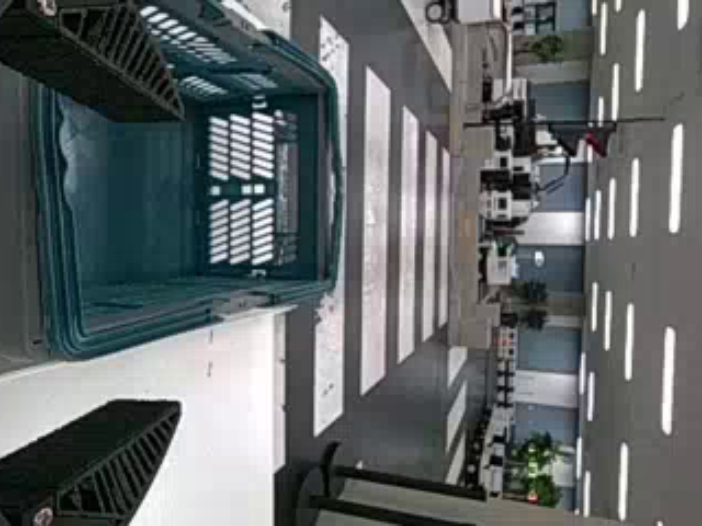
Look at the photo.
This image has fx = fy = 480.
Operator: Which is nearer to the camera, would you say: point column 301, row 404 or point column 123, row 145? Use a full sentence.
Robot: Between point column 301, row 404 and point column 123, row 145, the one closer to the camera is point column 123, row 145.
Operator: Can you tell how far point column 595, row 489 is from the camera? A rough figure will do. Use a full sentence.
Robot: Point column 595, row 489 has a depth from the camera of 1000 cm.
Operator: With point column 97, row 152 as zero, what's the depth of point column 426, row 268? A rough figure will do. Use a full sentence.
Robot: Point column 426, row 268 is farther from the camera than point column 97, row 152 by 471 cm.
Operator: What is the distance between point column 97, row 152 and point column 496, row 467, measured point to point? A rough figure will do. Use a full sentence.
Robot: Measured in 3D, the distance from point column 97, row 152 to point column 496, row 467 is 994 cm.
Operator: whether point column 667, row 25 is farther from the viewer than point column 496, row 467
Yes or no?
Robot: No.
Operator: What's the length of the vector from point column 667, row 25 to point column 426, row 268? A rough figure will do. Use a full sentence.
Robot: Point column 426, row 268 lies at a distance from point column 667, row 25 of about 465 cm.
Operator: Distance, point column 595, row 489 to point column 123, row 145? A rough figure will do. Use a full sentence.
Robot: A straight line from point column 595, row 489 to point column 123, row 145 would be 1208 cm long.
